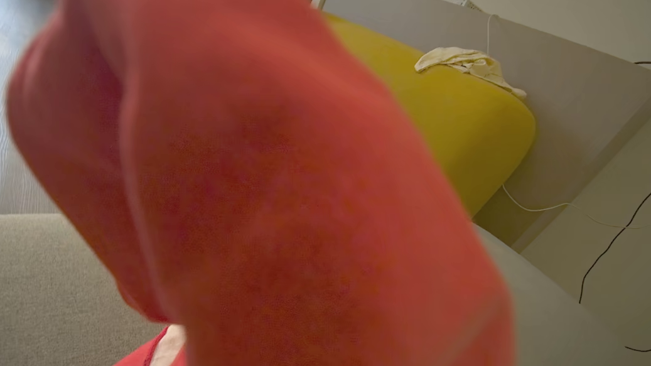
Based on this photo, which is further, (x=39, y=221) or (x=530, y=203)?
(x=530, y=203)

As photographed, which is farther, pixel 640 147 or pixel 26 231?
pixel 640 147

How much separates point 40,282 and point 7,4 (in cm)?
255.5

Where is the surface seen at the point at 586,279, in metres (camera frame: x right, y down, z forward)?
(0.787, 0.293, 0.973)

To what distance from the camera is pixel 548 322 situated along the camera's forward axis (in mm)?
520

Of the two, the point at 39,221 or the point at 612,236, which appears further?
the point at 612,236

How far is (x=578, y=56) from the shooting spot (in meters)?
0.915

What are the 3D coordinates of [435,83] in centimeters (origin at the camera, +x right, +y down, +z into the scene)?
(31.4, -28.6, 94.0)

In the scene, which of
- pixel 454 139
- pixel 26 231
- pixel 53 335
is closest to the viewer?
pixel 53 335

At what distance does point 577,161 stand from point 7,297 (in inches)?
45.01

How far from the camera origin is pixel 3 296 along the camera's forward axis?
7.63 inches

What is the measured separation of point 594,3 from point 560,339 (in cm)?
128.0

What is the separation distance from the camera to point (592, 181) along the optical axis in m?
0.902

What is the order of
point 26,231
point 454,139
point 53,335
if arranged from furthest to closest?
point 454,139
point 26,231
point 53,335

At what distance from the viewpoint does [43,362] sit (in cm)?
17.0

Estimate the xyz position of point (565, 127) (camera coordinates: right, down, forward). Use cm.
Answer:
(66.2, -15.3, 91.1)

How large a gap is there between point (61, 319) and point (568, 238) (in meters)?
1.224

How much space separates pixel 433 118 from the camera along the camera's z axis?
0.909m

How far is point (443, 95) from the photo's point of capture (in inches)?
35.92

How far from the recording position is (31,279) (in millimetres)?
213

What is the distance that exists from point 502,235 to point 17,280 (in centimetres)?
108.9

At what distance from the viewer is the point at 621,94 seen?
2.743 feet

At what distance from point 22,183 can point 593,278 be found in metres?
1.616
